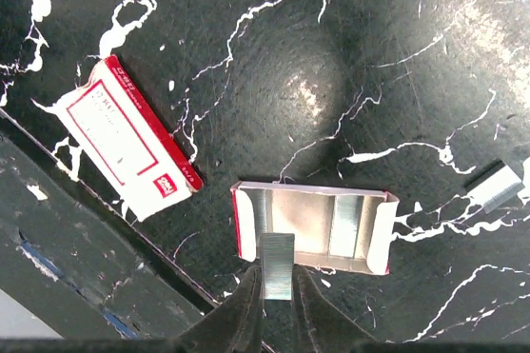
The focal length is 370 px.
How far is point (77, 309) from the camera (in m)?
0.262
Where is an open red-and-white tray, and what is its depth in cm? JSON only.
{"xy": [312, 225], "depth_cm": 18.0}
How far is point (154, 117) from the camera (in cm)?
17.0
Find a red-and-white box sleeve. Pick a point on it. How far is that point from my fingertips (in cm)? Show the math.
Where the fingertips would meet: at (278, 275), depth: about 14.9 cm
Red-and-white box sleeve: at (126, 137), depth: about 16.9 cm
Forward = object depth - fingertip depth = 16.9 - 14.9 = 2.0 cm
Right of the fingertips: about -6.9 cm
Down from the fingertips: about -6.0 cm
Total distance = sqrt(forward^2 + right^2 + down^2) = sqrt(2.0^2 + (-6.9)^2 + (-6.0)^2) = 9.4 cm
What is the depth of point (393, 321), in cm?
19.9
